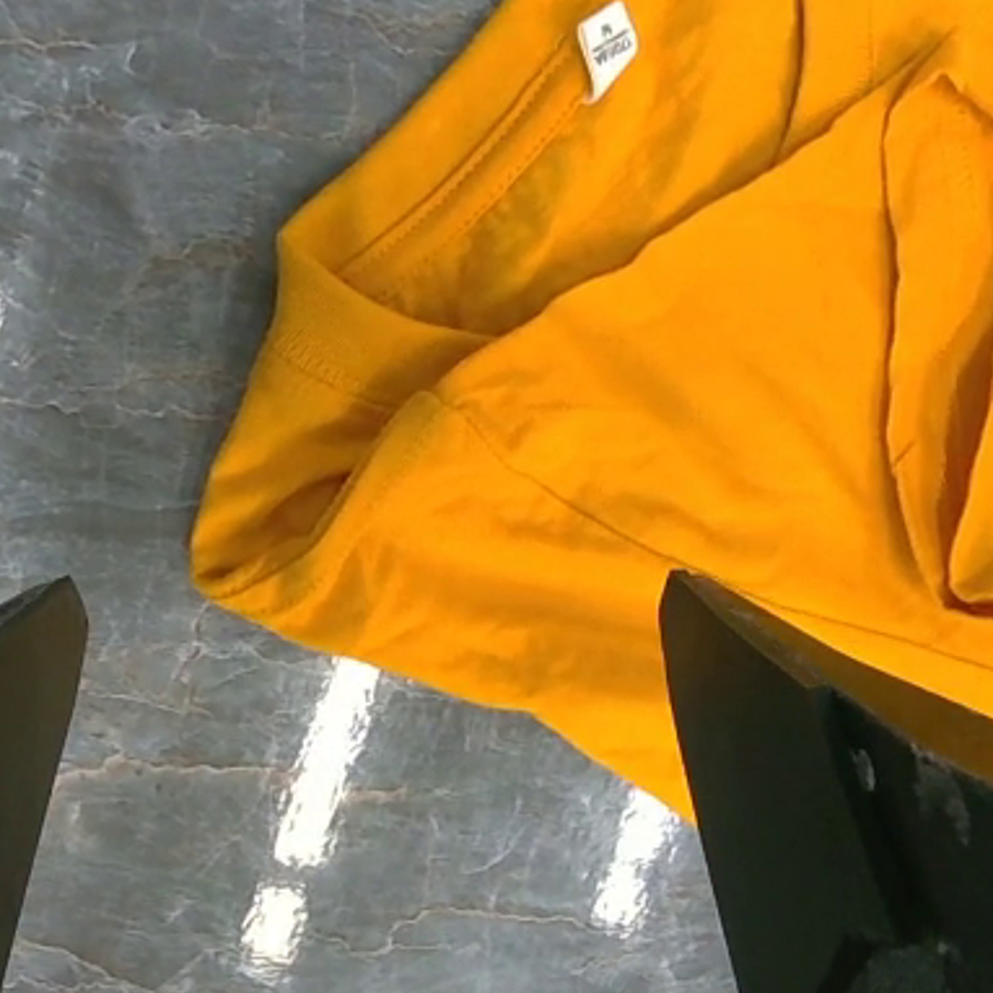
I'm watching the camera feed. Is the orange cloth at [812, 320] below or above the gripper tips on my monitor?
Above.
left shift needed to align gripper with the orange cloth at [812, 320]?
No.
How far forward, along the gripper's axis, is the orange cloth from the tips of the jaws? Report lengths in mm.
102 millimetres.
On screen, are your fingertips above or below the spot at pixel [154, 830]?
Above.
